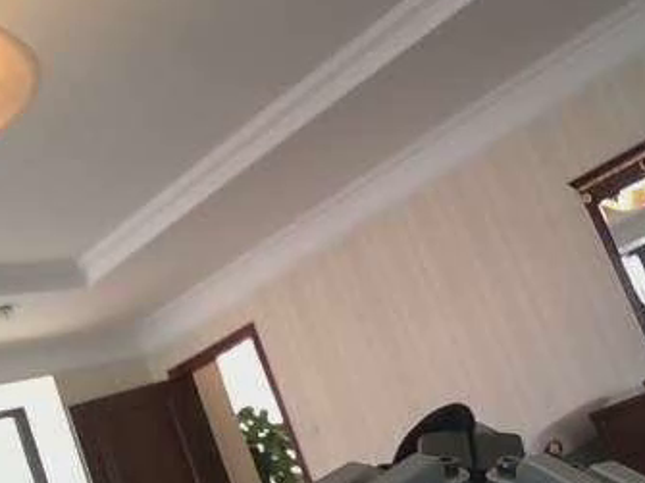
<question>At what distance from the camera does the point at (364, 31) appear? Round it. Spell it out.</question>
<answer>Three hundred six centimetres</answer>
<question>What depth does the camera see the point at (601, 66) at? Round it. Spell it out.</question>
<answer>Three hundred fifty centimetres</answer>
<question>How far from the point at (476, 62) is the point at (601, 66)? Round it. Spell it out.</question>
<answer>Sixty-four centimetres</answer>
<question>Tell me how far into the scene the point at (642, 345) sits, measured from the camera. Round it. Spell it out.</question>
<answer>Three hundred forty-one centimetres</answer>
